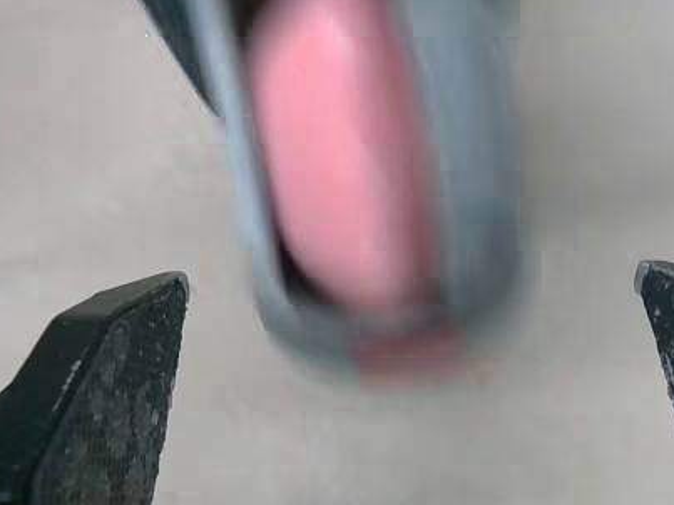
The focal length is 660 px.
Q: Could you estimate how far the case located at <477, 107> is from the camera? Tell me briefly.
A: Maybe 8.4 cm.
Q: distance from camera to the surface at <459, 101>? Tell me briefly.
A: Somewhere near 8.3 cm.
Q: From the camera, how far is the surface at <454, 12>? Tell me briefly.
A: Around 8.4 cm.
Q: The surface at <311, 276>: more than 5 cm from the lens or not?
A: Yep.
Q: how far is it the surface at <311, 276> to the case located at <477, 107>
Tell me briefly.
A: Roughly 3.3 cm in a straight line.
